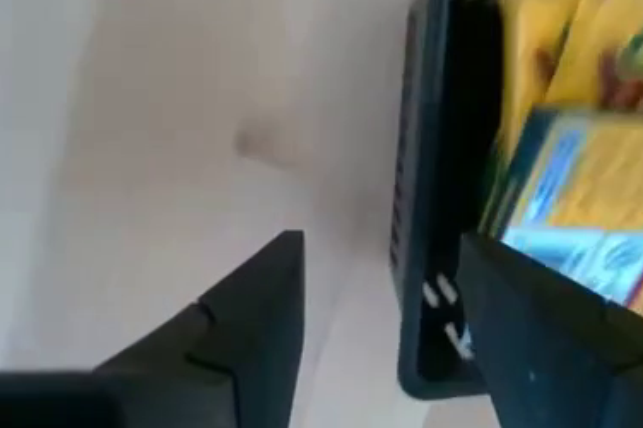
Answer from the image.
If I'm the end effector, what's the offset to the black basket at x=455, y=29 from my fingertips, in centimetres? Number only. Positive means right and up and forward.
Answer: +1.6, +4.0, +3.1
